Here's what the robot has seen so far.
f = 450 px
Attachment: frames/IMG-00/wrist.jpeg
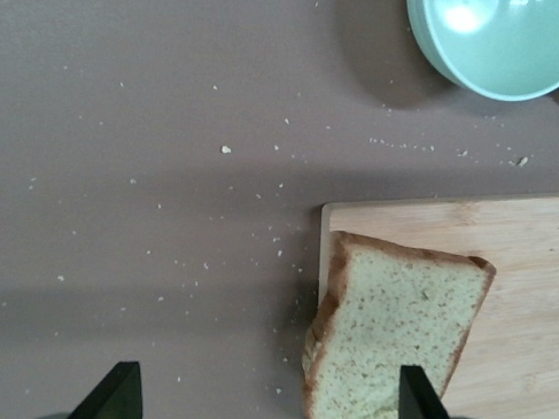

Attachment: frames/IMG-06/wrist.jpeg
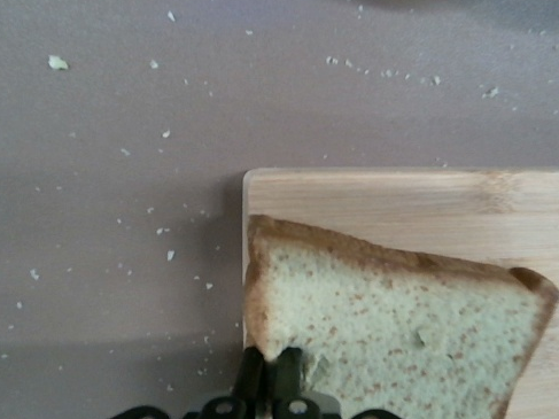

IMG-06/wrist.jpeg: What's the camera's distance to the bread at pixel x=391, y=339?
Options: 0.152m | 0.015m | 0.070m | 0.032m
0.152m

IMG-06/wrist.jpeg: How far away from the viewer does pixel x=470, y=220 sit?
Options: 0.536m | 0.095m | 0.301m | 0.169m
0.169m

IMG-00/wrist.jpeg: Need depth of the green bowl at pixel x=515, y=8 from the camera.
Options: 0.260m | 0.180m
0.260m

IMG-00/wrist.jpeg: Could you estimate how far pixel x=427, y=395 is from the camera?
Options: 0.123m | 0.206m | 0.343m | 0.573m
0.123m

